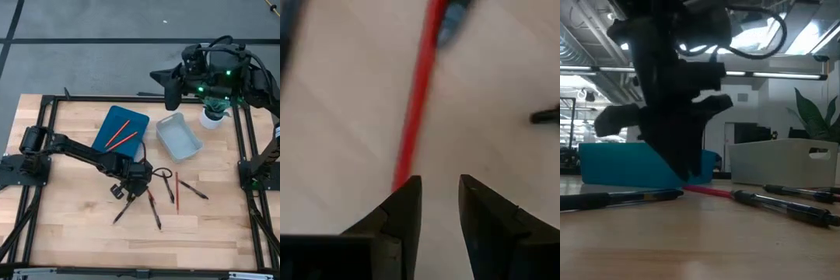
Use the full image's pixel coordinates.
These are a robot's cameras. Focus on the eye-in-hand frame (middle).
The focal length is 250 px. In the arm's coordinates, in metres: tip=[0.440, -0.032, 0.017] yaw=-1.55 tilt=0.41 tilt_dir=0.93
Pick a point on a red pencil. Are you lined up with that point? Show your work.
Red pencil: at (416, 101)
Going straight down, the gripper lands at: (451, 175)
Gap right in the picture ≈ -0.018 m
Gap up in the picture ≈ 0.037 m
Picture right, in the arm's axes = (cos(yaw), sin(yaw)) = (cos(-1.55), sin(-1.55)) = (0.021, -1.000)
Picture up, in the arm's axes = (-sin(yaw), cos(yaw)) = (1.000, 0.021)
Move = gap right × picture right + gap up × picture up = -0.018 × (0.021, -1.000) + 0.037 × (1.000, 0.021) = (0.037, 0.019) m
New position = tip + move = (0.440, -0.032) + (0.037, 0.019) = (0.477, -0.013) m
Distance to move = √(0.037² + 0.019²) = 0.042 m
Lined up (within 0.02 m)? 0.042 ≥ 0.02, so no
